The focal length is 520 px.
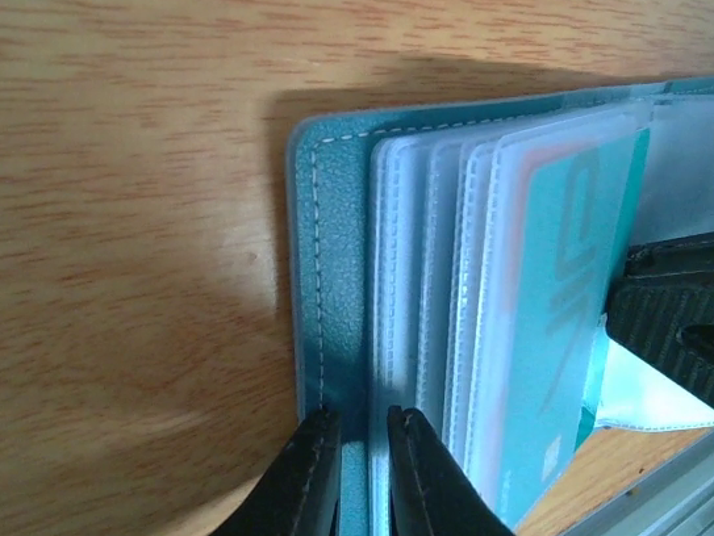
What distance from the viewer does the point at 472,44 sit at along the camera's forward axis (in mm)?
89

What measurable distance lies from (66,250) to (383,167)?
0.04 m

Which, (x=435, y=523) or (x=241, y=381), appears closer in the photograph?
(x=435, y=523)

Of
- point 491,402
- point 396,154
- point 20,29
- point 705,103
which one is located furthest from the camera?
point 705,103

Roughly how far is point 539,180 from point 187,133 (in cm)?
5.5

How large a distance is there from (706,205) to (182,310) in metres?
0.13

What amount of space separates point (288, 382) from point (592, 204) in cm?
6.8

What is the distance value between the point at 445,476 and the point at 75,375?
5.2 cm

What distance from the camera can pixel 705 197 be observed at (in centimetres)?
13.1

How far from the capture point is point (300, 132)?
0.247 feet

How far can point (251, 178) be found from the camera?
7.5 centimetres

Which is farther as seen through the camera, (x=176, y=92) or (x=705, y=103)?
(x=705, y=103)

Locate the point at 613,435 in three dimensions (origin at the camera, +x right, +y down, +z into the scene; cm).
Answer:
(8.9, 5.8, 17.8)

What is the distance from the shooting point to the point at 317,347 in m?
0.09

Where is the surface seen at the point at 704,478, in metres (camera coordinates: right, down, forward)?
(0.178, 0.108, 0.262)

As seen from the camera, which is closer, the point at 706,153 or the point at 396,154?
the point at 396,154

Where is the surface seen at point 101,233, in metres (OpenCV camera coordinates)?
(-0.033, -0.005, 0.067)

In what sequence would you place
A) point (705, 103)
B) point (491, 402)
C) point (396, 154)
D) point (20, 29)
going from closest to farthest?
point (20, 29) < point (396, 154) < point (491, 402) < point (705, 103)

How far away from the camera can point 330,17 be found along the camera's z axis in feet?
0.24

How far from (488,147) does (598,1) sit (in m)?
0.05

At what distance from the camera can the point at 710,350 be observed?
4.55 inches

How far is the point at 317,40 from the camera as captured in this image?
7.3 cm

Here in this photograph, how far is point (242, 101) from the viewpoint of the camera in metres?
0.07
